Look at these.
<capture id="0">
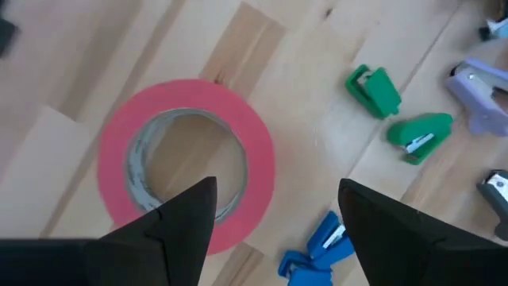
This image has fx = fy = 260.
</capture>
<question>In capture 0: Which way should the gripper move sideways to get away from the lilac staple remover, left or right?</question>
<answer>left</answer>
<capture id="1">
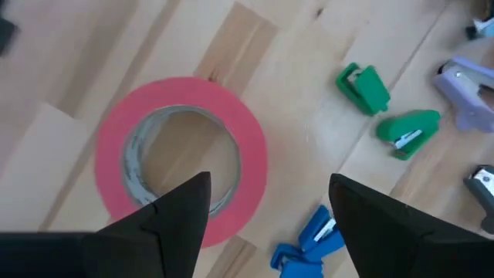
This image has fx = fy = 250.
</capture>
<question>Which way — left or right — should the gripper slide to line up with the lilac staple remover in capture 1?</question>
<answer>right</answer>
